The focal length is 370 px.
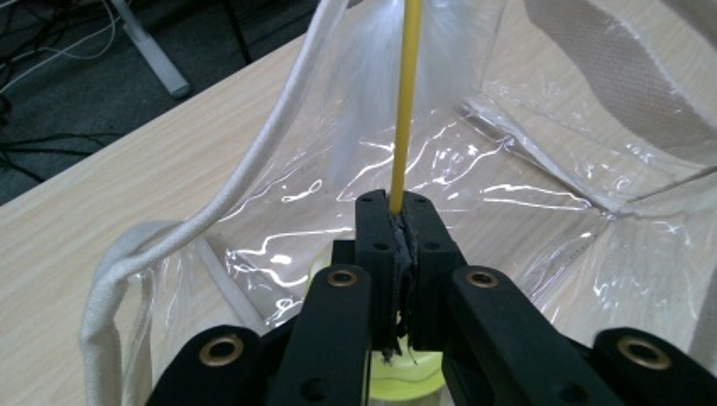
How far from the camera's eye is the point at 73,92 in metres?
1.35

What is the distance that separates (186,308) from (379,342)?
21.6 centimetres

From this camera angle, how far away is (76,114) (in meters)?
1.29

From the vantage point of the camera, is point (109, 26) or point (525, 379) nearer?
point (525, 379)

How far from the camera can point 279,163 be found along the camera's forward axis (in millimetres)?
310

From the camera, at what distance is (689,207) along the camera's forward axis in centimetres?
26.7

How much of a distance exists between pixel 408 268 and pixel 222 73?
1.44 metres

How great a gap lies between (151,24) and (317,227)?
1684 mm

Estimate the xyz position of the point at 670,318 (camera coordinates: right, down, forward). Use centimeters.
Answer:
(19.8, 7.4, 23.2)

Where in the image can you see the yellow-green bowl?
(406,373)

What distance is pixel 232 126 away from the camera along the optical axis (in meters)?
0.34

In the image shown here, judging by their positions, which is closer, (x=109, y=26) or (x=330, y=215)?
(x=330, y=215)

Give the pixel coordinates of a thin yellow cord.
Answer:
[406, 102]

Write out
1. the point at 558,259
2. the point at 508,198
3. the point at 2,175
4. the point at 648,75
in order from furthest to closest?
the point at 2,175 → the point at 508,198 → the point at 558,259 → the point at 648,75

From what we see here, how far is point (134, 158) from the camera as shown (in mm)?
329

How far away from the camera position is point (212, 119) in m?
0.35

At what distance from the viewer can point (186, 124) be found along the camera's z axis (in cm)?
34.5

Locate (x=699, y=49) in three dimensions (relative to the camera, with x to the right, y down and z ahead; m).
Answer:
(0.322, -0.145, 0.346)

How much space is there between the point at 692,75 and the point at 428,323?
405 millimetres
